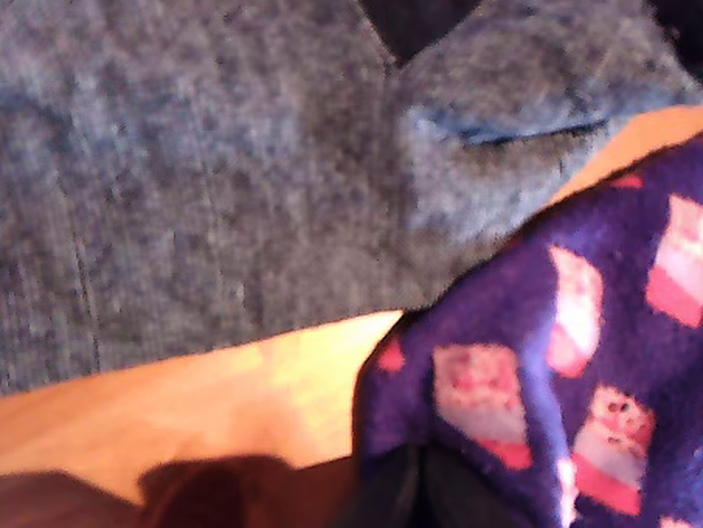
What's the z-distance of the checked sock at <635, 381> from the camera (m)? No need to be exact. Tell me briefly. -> In camera coordinates, the checked sock at <635, 381> has a depth of 0.13 metres.
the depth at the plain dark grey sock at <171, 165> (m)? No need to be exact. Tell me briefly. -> The camera sees the plain dark grey sock at <171, 165> at a depth of 0.12 metres.
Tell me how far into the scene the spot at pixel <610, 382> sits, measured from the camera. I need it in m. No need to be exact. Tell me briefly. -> From the viewpoint of this photo, the spot at pixel <610, 382> is 0.13 metres away.
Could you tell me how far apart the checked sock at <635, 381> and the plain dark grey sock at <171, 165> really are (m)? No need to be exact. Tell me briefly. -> The checked sock at <635, 381> and the plain dark grey sock at <171, 165> are 0.09 metres apart.
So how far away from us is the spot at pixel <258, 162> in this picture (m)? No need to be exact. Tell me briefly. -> The spot at pixel <258, 162> sits 0.12 metres from the camera.
